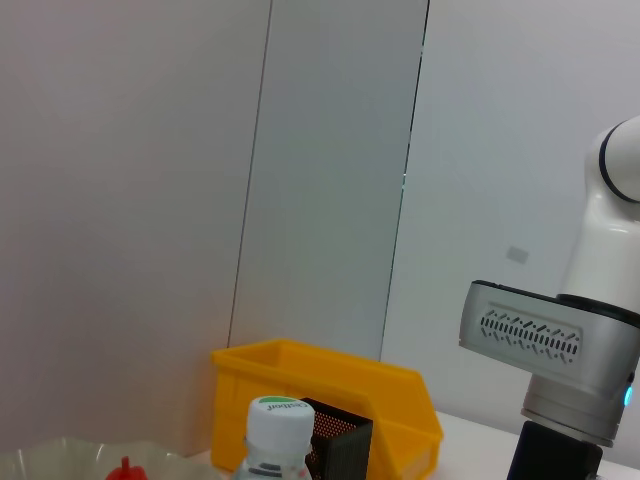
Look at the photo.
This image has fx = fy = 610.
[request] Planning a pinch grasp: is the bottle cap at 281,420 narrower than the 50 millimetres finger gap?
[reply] yes
